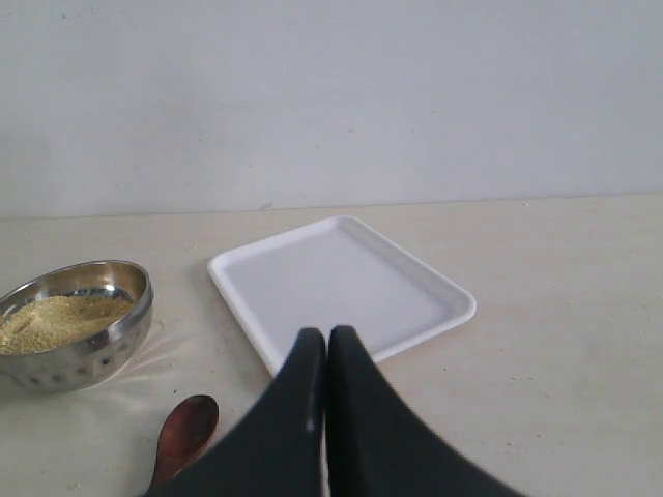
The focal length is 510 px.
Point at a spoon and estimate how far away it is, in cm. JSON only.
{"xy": [190, 427], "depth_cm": 37.6}
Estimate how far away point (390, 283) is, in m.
0.523
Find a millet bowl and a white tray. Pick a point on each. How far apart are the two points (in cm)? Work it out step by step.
Millet bowl: at (84, 362), depth ≈ 40.0 cm
White tray: at (327, 273), depth ≈ 55.2 cm
Difference in the image plane ≈ 19.7 cm
Depth difference = 55.2 − 40.0 = 15.2 cm
Total distance = √(difference in the image plane² + depth difference²) = √(19.7² + 15.2²) = 24.9 cm
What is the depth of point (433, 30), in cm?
57.7
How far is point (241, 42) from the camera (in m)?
0.620
